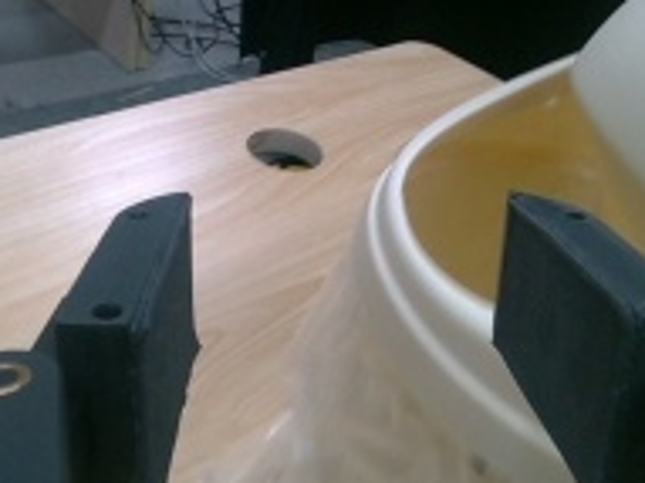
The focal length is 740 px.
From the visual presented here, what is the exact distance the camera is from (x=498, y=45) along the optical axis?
4.339 ft

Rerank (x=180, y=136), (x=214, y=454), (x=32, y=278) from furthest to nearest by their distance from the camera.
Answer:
(x=180, y=136)
(x=32, y=278)
(x=214, y=454)

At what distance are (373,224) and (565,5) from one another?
113.3 cm

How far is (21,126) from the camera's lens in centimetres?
146.1

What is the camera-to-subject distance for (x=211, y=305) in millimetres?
344

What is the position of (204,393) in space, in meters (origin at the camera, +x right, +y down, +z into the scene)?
(-0.049, 0.063, 0.303)

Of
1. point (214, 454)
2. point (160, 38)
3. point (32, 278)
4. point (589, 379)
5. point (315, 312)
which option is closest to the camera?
point (589, 379)

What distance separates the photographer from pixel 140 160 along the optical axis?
0.43m

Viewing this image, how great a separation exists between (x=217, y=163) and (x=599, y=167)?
302 mm

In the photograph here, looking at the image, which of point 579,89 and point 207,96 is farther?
point 207,96

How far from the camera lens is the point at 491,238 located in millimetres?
245

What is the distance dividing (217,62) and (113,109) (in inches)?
14.79

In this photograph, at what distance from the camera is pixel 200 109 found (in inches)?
19.12

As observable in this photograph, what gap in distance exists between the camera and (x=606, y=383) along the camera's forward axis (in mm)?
78

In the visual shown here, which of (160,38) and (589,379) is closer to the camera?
(589,379)

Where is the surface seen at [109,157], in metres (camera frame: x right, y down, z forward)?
(-0.125, -0.050, 0.421)

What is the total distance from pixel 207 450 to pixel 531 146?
0.535 feet

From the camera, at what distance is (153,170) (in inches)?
16.55

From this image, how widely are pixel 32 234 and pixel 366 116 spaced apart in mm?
264

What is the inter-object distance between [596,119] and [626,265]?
90 mm

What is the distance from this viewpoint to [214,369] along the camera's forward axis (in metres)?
0.31

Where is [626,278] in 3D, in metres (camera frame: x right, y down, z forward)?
(0.032, 0.004, 0.081)

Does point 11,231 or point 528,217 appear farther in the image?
point 11,231
